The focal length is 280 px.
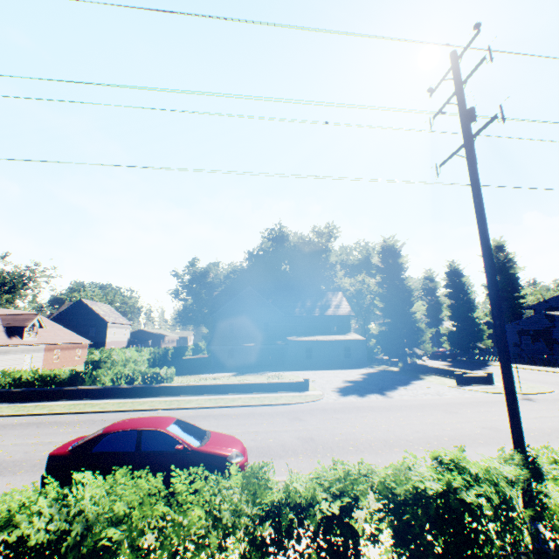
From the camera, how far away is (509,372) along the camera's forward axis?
639 cm

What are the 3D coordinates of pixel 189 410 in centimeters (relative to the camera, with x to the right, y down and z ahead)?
(-491, 722, 1534)

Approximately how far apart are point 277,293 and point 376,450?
3660 cm

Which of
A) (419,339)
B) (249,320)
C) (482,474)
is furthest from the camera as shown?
(249,320)

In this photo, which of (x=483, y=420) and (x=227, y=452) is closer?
(x=227, y=452)

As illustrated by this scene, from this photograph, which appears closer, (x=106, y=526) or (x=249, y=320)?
(x=106, y=526)

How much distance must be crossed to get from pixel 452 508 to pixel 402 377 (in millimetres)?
24335

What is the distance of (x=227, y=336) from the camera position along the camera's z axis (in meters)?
39.4

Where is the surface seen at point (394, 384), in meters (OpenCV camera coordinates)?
(9.23, 8.46, 22.45)

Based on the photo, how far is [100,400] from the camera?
58.2 ft

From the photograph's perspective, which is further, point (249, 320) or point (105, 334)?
point (105, 334)

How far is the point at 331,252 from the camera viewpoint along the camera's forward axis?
53562 millimetres

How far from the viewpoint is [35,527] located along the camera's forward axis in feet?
11.1

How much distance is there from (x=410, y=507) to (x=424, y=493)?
287 mm

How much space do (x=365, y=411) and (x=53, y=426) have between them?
49.1ft

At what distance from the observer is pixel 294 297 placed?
149 ft

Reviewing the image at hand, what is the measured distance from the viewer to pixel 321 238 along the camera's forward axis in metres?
55.9

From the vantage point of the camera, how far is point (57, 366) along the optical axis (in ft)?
125

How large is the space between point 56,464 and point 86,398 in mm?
14069

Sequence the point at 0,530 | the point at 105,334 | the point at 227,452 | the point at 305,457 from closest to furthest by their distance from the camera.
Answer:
the point at 0,530 → the point at 227,452 → the point at 305,457 → the point at 105,334

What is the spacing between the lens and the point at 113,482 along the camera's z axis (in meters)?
4.45

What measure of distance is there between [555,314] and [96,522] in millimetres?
49990

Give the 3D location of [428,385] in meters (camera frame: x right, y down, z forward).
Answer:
(11.65, 8.30, 21.86)
